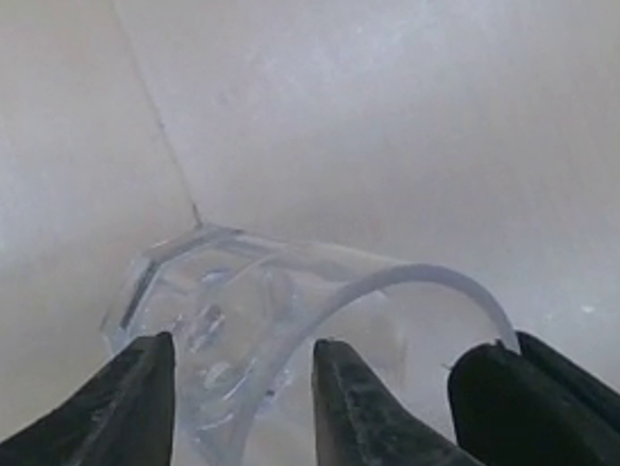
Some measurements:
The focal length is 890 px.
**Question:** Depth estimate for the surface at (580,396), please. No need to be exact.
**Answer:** about 156 mm

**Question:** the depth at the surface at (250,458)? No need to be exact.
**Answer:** about 291 mm

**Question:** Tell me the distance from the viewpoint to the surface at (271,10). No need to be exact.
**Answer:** about 292 mm

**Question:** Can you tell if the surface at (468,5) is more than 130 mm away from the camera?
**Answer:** yes

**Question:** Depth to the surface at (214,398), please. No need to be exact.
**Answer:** about 286 mm

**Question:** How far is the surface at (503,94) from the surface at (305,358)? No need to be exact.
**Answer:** about 112 mm

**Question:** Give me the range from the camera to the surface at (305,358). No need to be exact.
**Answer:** about 293 mm

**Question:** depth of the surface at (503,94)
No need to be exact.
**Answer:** about 308 mm

